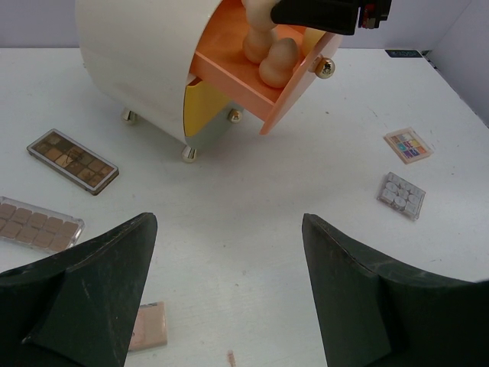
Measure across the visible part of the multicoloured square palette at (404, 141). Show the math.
Physical size ≈ 7.3 cm
Edge pixels: (396, 131), (420, 159)
Size in the image = sqrt((420 - 396)^2 + (159 - 131)^2) = 37 px
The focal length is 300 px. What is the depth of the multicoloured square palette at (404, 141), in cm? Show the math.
Distance from the camera = focal length * physical size / size in the image = 300 * 7.3 / 37 = 59.2 cm
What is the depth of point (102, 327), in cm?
9.4
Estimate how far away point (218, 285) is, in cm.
38.7
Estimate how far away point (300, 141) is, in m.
0.55
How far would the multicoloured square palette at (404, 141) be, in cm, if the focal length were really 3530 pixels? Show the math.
Distance from the camera = focal length * physical size / size in the image = 3530 * 7.3 / 37 = 696.5 cm
